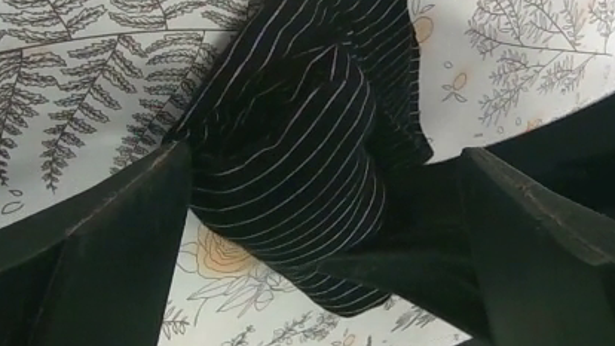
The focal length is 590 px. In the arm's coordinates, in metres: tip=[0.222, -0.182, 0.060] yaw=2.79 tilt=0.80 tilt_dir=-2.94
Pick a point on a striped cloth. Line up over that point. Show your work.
Striped cloth: pixel (299, 122)
Going straight down, the gripper lands at: (303, 146)
Gap right in the picture ≈ 0.001 m
Gap up in the picture ≈ 0.006 m
Picture right, in the arm's axes = (cos(yaw), sin(yaw)) = (cos(2.79), sin(2.79)) = (-0.939, 0.344)
Picture up, in the arm's axes = (-sin(yaw), cos(yaw)) = (-0.344, -0.939)
Move = gap right × picture right + gap up × picture up = 0.001 × (-0.939, 0.344) + 0.006 × (-0.344, -0.939) = (-0.003, -0.005) m
Target = tip + move = (0.222, -0.182) + (-0.003, -0.005) = (0.219, -0.187) m
Distance to move = √((-0.003)² + (-0.005)²) = 0.006 m
Lined up before the move (within 0.02 m)? 0.006 < 0.02, so yes
